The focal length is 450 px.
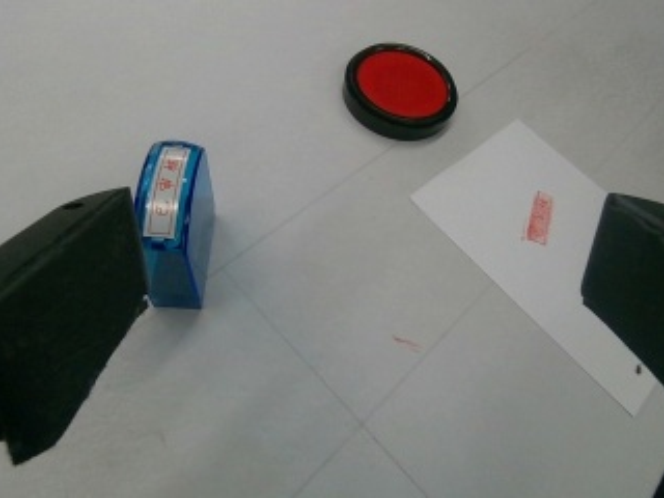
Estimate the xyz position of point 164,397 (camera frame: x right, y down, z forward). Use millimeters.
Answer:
(-66, 58, 177)

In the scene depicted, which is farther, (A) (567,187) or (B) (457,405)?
(A) (567,187)

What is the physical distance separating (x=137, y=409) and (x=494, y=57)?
1.003 feet

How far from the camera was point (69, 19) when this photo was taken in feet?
0.859

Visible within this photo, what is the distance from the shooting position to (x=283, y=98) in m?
0.261

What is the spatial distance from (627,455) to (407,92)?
21.4cm

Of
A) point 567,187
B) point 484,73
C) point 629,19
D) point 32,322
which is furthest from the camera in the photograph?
point 629,19

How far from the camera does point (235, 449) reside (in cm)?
17.2

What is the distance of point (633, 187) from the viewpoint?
276 millimetres

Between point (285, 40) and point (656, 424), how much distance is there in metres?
0.290

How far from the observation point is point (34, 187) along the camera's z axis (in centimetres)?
20.9

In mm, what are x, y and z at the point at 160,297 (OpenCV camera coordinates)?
(-70, 20, 184)

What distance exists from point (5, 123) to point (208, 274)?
0.430 feet

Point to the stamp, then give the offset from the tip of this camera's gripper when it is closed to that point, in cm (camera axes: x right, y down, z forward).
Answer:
(173, 223), offset (-5.9, -0.4, 4.4)

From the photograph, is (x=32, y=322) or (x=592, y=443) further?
(x=592, y=443)

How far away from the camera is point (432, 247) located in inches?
9.07

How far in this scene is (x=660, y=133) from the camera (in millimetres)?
304

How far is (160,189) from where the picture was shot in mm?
154
